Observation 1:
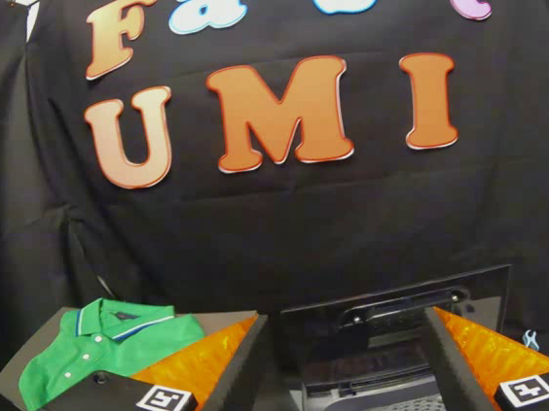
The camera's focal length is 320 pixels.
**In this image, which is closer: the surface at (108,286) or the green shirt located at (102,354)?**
The green shirt located at (102,354)

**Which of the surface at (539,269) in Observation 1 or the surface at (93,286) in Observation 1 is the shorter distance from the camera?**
The surface at (539,269) in Observation 1

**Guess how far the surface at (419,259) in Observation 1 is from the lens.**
95.1 cm

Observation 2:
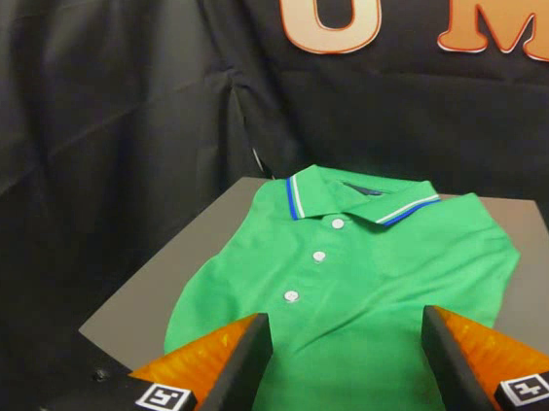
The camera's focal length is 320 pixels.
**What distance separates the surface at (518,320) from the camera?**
17.8 cm

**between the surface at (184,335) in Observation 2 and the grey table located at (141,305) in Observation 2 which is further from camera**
The grey table located at (141,305) in Observation 2

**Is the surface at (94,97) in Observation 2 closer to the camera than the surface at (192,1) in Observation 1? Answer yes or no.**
Yes

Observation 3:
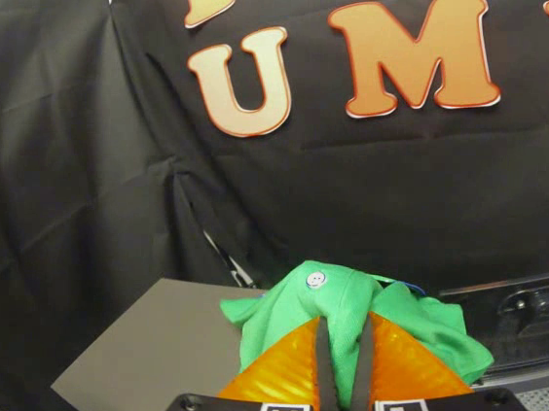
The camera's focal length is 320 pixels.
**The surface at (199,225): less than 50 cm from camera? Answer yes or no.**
No

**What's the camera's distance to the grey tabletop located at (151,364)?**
33.9 cm

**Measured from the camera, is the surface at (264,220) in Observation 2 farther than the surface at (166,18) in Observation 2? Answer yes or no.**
No

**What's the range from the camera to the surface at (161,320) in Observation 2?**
25.9 cm

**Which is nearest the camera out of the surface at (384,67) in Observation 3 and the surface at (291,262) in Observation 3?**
The surface at (384,67) in Observation 3

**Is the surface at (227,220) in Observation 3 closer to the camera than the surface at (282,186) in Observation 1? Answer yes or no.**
No

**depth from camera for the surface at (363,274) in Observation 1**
98.7 cm

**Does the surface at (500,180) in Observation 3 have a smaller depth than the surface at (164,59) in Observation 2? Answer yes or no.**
Yes

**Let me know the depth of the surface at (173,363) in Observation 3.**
34.0 cm

